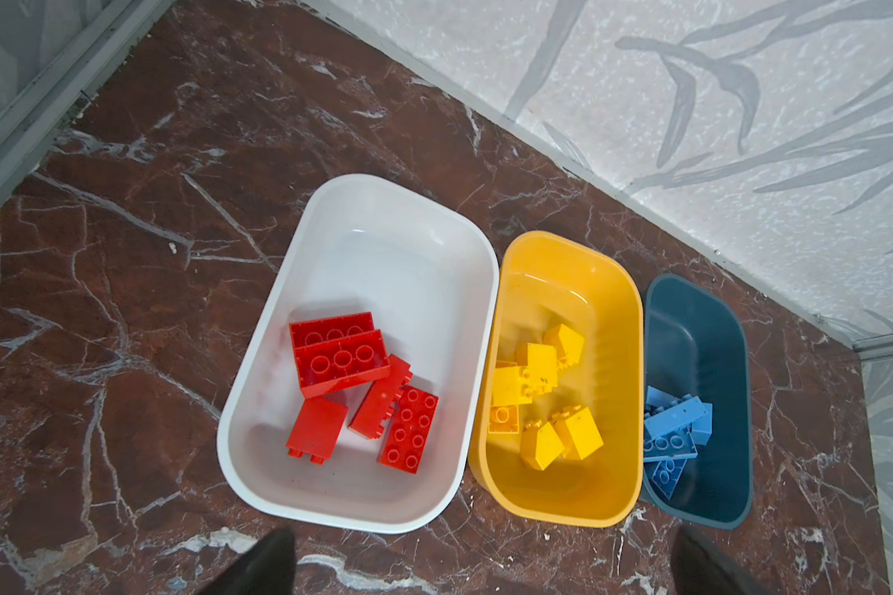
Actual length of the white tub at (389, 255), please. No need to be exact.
Along its longest axis, the white tub at (389, 255) measures 25cm.
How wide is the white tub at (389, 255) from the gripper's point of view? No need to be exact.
The white tub at (389, 255) is roughly 16cm across.
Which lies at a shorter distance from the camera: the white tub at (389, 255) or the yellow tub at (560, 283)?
Between the yellow tub at (560, 283) and the white tub at (389, 255), the nearer to the camera turns out to be the white tub.
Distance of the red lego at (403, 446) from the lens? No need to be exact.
The red lego at (403, 446) is at a depth of 32cm.
